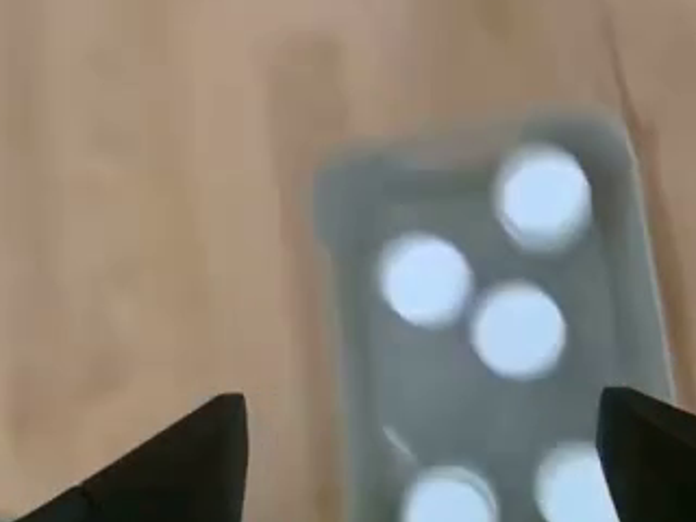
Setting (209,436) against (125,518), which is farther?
(209,436)

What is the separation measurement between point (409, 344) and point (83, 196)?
21.4 cm

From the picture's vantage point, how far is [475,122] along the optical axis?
1.219 ft

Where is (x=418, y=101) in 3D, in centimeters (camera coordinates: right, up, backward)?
(3.8, 8.5, -38.0)

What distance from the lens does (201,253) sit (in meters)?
0.398

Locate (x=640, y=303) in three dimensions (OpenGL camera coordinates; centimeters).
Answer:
(14.2, -2.1, -33.9)

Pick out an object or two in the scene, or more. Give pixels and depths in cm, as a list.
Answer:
- round caps (518, 327): 28.5 cm

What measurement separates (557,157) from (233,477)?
229 millimetres

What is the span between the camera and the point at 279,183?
0.392m

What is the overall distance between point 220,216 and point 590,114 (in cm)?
20.4

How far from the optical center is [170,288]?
39.9 centimetres

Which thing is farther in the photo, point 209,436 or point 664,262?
point 664,262

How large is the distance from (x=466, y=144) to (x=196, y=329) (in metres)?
0.178

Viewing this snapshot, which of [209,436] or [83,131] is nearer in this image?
[209,436]

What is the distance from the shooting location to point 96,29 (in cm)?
43.6

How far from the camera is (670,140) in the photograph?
34.7 centimetres

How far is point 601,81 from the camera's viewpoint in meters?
0.359

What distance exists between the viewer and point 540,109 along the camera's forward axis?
36.4 cm
